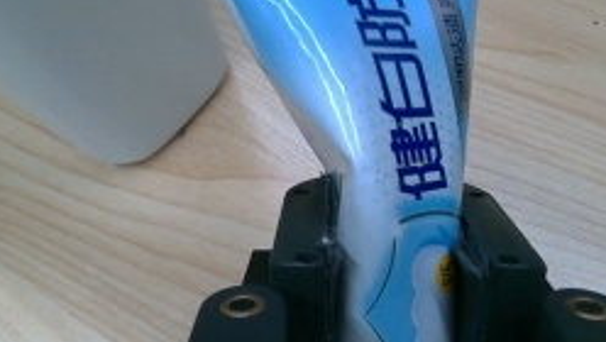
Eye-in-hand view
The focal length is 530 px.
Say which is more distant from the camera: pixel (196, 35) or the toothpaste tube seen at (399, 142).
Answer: The farther one is pixel (196, 35).
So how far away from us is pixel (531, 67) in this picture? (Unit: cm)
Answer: Looks like 20.7 centimetres.
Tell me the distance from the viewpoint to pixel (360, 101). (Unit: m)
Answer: Its depth is about 0.082 metres.
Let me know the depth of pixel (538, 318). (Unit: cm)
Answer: Around 7.1 centimetres.
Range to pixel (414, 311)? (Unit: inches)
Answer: Roughly 3.2 inches.
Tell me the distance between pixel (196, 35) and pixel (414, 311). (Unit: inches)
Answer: Somewhere around 5.6 inches.
